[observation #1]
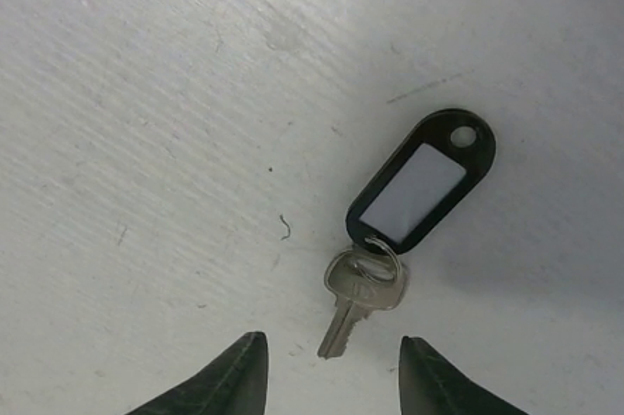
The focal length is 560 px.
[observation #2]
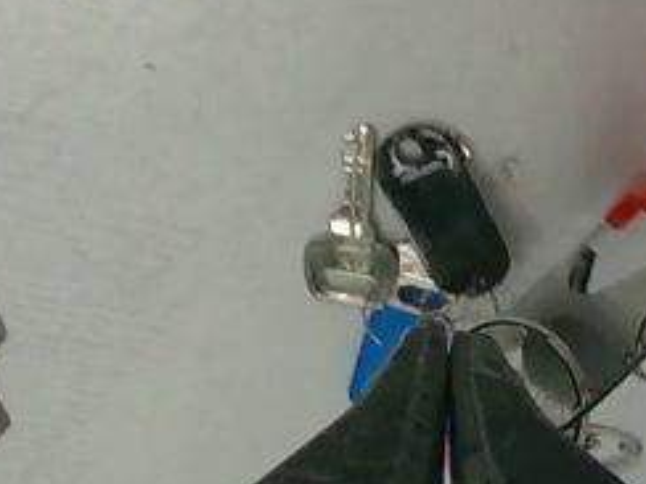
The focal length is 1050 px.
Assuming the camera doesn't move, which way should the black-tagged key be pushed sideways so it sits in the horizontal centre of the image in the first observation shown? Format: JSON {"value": "left"}
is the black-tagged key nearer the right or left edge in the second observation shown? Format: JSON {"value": "right"}
